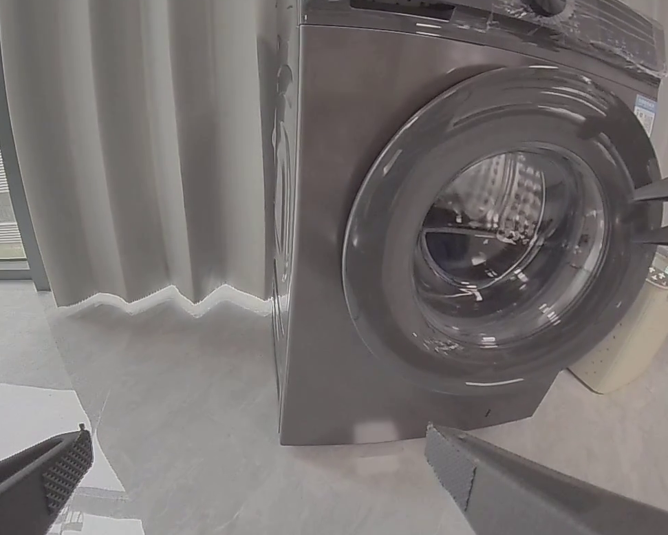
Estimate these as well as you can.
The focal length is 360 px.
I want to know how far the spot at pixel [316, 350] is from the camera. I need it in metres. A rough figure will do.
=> approx. 0.54 m
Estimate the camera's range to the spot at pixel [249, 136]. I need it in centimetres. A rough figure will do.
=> approx. 84 cm
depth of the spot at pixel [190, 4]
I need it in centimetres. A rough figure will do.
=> approx. 66 cm
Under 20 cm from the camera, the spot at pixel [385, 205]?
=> no
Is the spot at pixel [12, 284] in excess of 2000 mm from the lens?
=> no
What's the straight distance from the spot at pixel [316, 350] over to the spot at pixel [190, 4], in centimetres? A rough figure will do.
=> approx. 81 cm
